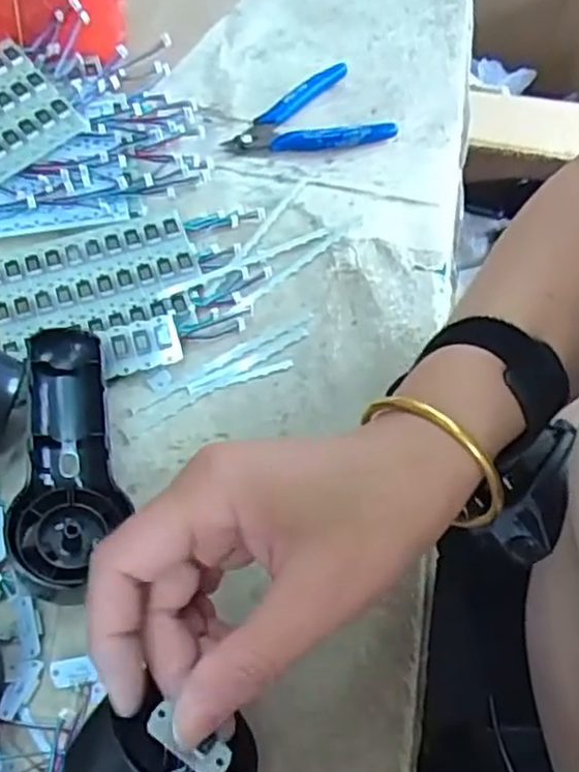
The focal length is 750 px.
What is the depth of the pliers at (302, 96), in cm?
52.6
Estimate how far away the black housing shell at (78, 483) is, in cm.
39.2
